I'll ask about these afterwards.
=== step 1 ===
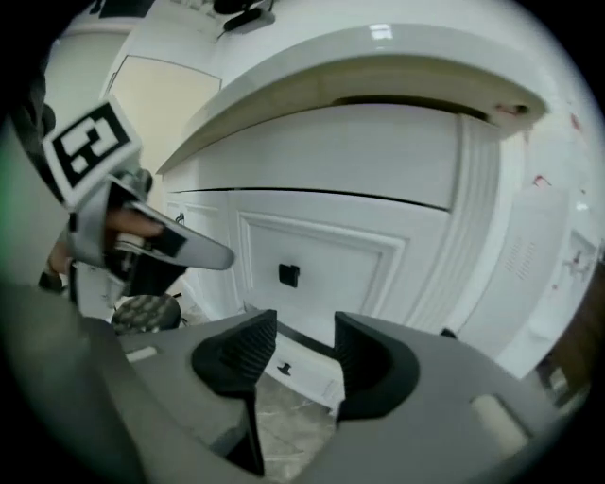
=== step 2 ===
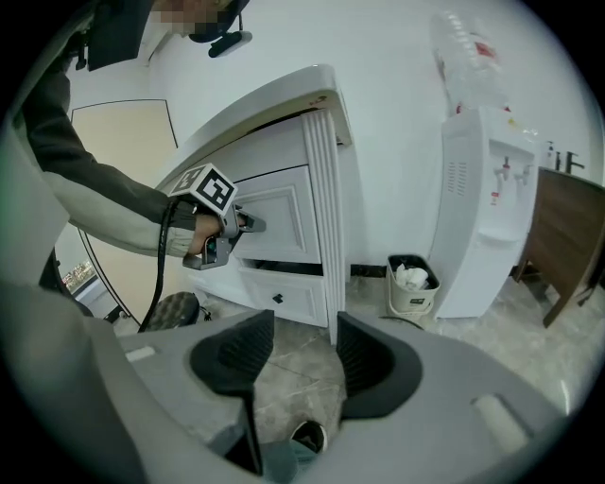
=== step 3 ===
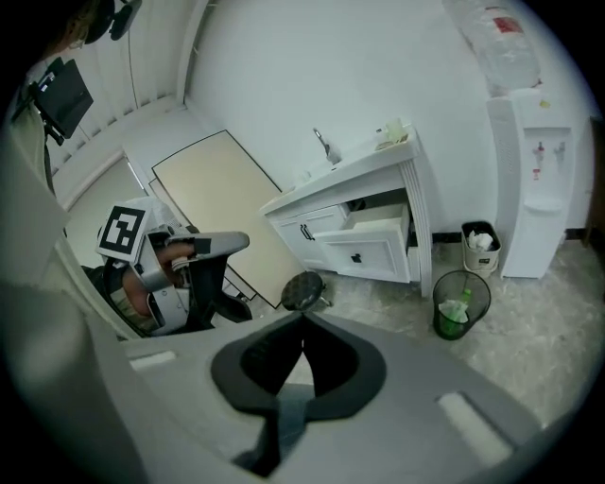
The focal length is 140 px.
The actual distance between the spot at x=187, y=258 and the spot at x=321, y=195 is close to fifty-eight centimetres.
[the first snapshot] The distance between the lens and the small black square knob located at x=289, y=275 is eighteen centimetres.
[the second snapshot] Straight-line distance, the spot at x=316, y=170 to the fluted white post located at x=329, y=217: nine centimetres.
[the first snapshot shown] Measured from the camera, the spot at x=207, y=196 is twenty-four centimetres away.
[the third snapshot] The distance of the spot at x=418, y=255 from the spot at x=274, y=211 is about eighty-six centimetres.
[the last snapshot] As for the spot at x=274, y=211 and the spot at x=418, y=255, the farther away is the spot at x=274, y=211.
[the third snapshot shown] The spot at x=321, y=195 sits sixty-three centimetres from the camera.
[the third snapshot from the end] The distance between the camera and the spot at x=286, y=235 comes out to seventeen centimetres.
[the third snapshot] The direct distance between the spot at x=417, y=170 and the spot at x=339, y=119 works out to sixty-four centimetres.
